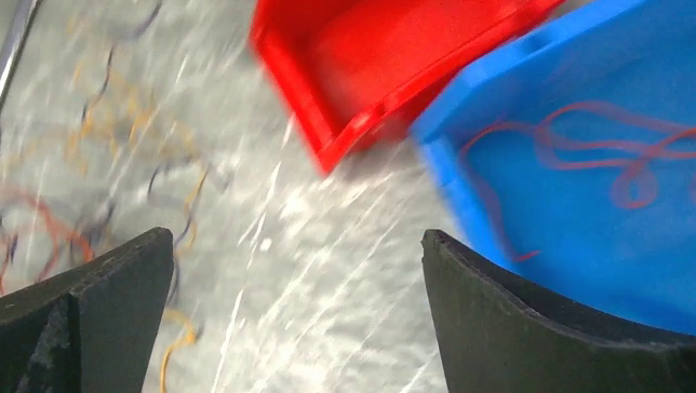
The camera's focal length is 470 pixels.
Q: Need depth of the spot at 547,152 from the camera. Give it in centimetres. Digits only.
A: 31
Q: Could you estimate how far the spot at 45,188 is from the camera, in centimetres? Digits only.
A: 41
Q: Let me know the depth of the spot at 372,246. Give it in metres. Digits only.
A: 0.33
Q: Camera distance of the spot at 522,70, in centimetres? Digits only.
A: 22
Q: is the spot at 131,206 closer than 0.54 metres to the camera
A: yes
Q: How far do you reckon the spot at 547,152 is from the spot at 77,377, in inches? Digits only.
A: 12
